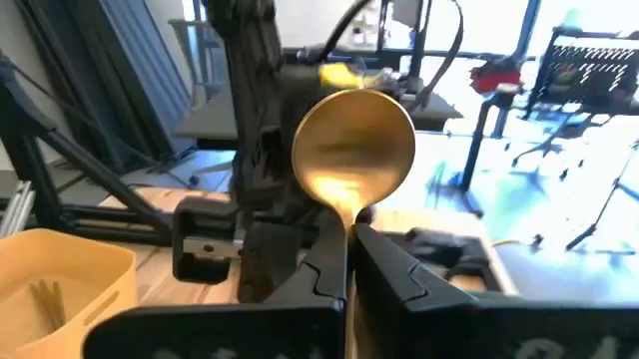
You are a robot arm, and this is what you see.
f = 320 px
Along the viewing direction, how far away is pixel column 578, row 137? Somewhere near 2.69 metres.
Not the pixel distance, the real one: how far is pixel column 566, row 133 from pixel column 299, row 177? Just about 3.31 metres.
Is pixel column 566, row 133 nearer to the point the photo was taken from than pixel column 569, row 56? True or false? false
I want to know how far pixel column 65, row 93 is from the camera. Approximately 2.39 metres.
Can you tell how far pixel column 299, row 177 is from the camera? I'd say 0.11 metres.
